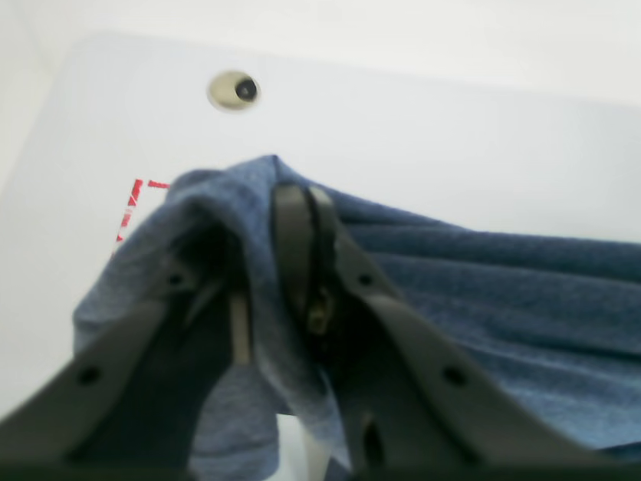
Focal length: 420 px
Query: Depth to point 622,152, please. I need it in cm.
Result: 51.3 cm, roughly.
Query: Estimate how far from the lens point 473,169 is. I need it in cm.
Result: Its depth is about 49.1 cm.
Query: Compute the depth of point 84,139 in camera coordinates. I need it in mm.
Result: It's about 469 mm away.
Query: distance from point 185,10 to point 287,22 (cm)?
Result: Looks like 13.6 cm.
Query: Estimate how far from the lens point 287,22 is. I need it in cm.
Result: Estimated at 52.0 cm.
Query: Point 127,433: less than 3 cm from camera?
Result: No.
